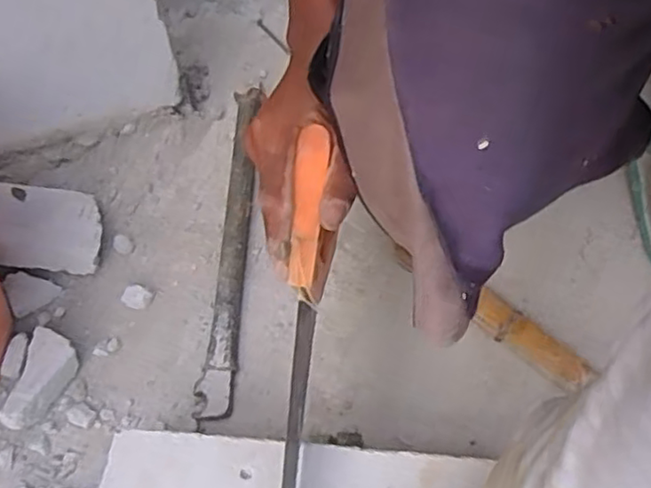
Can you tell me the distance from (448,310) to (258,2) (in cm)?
59.7

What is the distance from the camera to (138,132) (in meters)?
0.661

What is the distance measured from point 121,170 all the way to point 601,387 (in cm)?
52.7

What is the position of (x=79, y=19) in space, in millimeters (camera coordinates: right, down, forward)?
(-212, -194, 574)

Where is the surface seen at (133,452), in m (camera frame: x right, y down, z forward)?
(-0.126, 0.137, 0.434)

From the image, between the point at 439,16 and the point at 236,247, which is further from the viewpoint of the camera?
the point at 236,247

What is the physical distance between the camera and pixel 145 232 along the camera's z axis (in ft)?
2.064

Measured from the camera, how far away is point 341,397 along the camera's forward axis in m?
0.528

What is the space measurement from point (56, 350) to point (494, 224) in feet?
1.300

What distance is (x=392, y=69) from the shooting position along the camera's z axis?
10.08 inches

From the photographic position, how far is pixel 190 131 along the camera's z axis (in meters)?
0.678

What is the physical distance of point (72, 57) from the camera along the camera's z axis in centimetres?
60.2

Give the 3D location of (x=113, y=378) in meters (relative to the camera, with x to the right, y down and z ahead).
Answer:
(-0.176, 0.112, 0.550)

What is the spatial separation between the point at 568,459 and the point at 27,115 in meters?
0.561

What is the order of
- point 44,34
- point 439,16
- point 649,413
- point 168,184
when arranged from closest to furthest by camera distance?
point 649,413 → point 439,16 → point 44,34 → point 168,184

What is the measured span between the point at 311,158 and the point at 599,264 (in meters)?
0.315

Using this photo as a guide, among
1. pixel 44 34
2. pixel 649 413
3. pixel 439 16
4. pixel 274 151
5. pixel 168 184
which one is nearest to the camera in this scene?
pixel 649 413

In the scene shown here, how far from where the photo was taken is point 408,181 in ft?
0.886

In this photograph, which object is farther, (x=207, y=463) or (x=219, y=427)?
(x=219, y=427)

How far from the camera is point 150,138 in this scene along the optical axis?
0.662 metres

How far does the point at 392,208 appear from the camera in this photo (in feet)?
0.960

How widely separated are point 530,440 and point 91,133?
20.23 inches

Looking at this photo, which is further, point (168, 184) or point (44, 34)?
point (168, 184)
